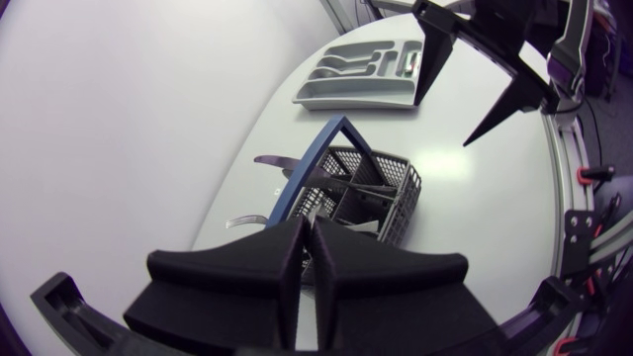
Operator: depth of pixel [160, 87] relative to pixel [358, 207], how much more
Give it in centimeters. Format: JSON
Robot: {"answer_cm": 21.3}
Operator: Depth-wise, how much farther is the organizer @ [361, 80] than pixel [369, 193] in centimeters? Format: JSON
Robot: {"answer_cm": 25.0}
Operator: Between pixel [369, 193] and the organizer @ [361, 80], how far is it in centimeters? Format: JSON
Robot: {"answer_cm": 36.4}
Operator: the camera and pixel [400, 204] less than 10 centimetres apart? Format: JSON
Robot: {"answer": false}
Operator: Give me the depth of pixel [259, 179]. Give it in centimeters. Format: JSON
Robot: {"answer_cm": 62.2}
Operator: Figure out whether pixel [376, 120] or pixel [259, 147] is nearer the camera. Format: JSON
Robot: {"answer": "pixel [376, 120]"}
